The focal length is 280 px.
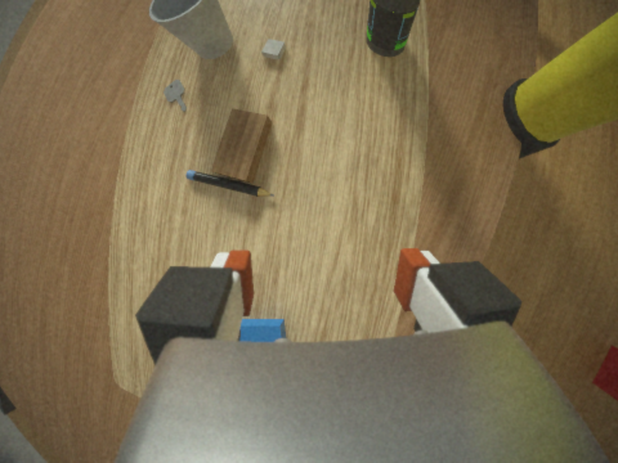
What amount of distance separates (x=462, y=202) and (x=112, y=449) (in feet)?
2.367

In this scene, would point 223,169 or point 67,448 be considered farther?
point 67,448

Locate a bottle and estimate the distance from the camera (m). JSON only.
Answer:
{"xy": [390, 25], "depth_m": 0.218}

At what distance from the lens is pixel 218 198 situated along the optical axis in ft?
0.993

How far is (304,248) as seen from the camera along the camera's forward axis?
0.294 metres

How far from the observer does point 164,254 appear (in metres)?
0.312

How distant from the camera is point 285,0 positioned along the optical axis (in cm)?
28.7

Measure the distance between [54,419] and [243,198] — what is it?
719mm

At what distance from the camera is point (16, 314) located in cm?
36.6

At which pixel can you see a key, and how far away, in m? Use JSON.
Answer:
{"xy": [175, 93], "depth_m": 0.302}

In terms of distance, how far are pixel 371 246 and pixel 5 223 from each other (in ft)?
2.364

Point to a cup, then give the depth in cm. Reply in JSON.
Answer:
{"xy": [195, 25], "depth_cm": 21.9}

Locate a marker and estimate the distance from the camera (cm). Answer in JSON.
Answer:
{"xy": [228, 184], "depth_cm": 29.0}

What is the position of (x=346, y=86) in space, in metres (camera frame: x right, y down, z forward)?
(0.043, -0.159, 0.284)

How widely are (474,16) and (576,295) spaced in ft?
5.496

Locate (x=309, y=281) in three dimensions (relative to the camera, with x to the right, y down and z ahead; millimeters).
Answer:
(1, 52, 295)

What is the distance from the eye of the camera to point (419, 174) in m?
0.280

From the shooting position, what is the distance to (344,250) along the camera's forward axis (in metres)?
0.290

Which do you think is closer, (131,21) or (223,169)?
(223,169)

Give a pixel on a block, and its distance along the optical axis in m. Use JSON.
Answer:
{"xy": [262, 329], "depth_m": 0.278}

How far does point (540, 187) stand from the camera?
3.638 ft

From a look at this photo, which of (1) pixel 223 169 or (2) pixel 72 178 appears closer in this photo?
(1) pixel 223 169
